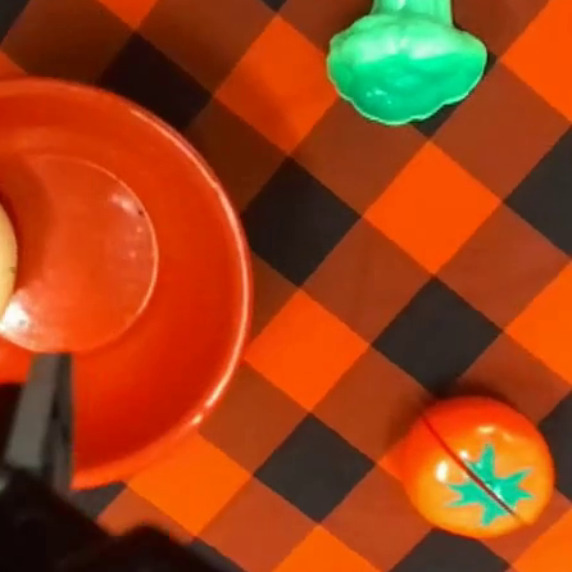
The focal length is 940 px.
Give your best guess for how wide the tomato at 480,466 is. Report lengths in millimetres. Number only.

57

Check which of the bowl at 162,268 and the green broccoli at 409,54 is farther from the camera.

bowl

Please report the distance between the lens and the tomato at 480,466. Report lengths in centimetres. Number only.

36.8

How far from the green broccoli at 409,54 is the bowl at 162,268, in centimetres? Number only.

13.3

